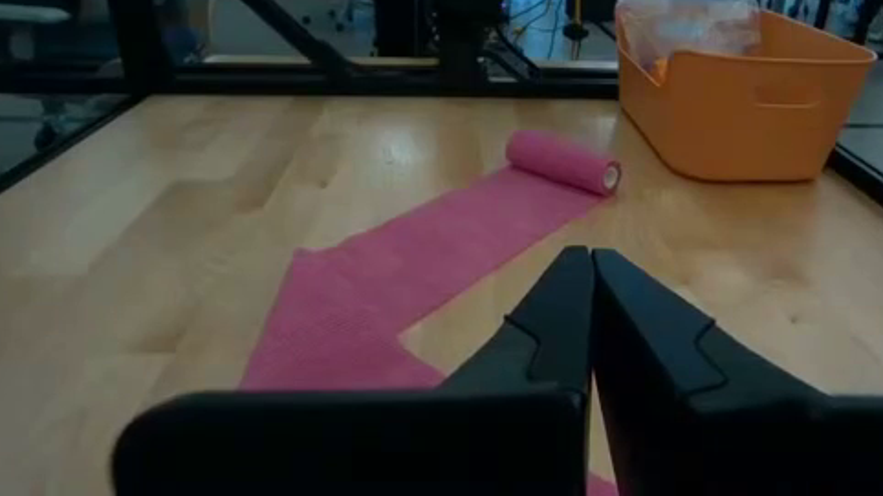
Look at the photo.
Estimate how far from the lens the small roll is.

around 507 millimetres

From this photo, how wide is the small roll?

around 38 millimetres

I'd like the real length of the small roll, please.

around 107 millimetres

